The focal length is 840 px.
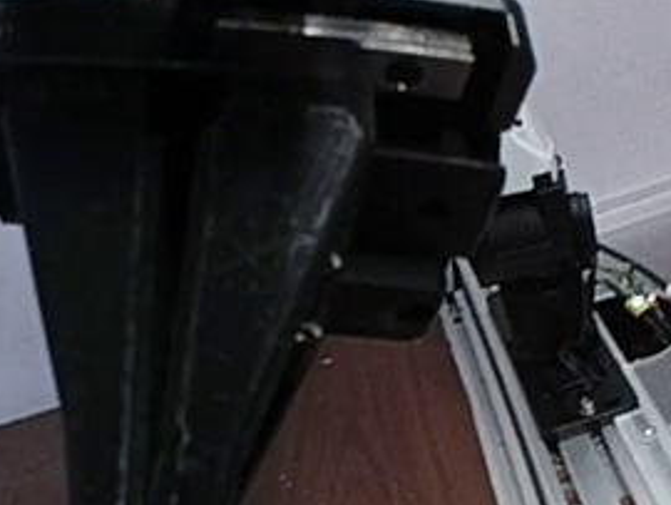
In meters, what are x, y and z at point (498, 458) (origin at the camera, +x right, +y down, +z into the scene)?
(0.109, 0.132, 0.531)

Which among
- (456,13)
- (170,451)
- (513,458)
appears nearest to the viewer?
(170,451)

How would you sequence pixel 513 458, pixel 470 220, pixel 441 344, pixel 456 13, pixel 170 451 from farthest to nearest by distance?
pixel 441 344 → pixel 513 458 → pixel 470 220 → pixel 456 13 → pixel 170 451

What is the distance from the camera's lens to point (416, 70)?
0.125 metres

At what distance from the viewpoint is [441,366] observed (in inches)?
25.48

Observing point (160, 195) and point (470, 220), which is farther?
point (470, 220)

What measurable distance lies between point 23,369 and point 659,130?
697 mm

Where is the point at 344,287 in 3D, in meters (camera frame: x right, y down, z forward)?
(0.002, 0.006, 0.150)

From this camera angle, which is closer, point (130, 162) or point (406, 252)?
point (130, 162)

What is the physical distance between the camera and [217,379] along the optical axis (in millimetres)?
96

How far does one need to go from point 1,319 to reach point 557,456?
0.583 meters

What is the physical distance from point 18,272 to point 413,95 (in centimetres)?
75.1

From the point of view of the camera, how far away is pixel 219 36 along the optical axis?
0.363ft

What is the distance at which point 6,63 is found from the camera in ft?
0.339

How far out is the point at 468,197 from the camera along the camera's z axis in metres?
0.139

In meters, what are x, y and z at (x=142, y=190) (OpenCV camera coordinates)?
(-0.023, -0.008, 0.101)

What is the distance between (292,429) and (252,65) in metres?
0.552

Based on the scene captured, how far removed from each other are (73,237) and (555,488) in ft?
1.473

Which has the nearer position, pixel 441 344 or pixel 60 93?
pixel 60 93

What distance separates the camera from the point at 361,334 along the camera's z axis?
160 millimetres

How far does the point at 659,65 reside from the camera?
744mm

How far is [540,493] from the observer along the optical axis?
1.610ft

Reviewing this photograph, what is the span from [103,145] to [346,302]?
64 millimetres
